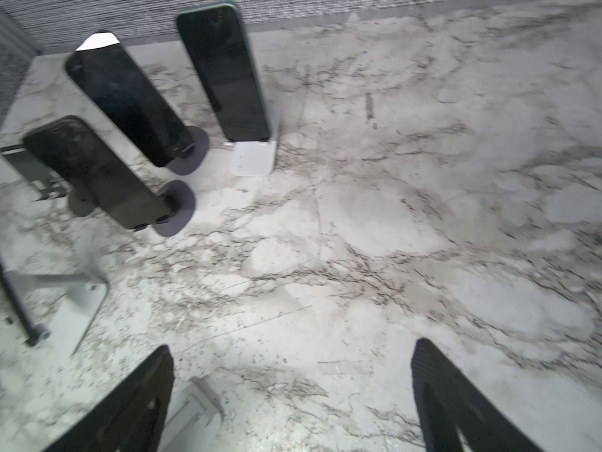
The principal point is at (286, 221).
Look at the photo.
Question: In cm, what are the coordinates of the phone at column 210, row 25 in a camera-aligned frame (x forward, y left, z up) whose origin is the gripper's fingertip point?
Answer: 14.6, 6.4, 22.1

